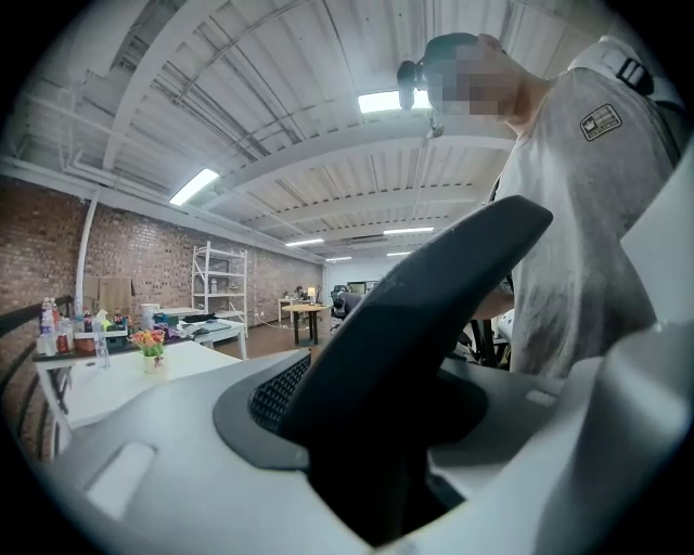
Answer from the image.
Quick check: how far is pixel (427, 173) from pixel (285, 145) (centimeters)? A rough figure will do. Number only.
234
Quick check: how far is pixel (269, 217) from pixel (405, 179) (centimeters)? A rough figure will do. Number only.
330
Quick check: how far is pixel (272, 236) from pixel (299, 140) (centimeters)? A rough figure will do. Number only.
341
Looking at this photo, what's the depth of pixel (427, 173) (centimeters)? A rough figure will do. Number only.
246
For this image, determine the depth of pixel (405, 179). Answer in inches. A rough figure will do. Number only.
105
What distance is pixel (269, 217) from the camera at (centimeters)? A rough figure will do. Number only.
386
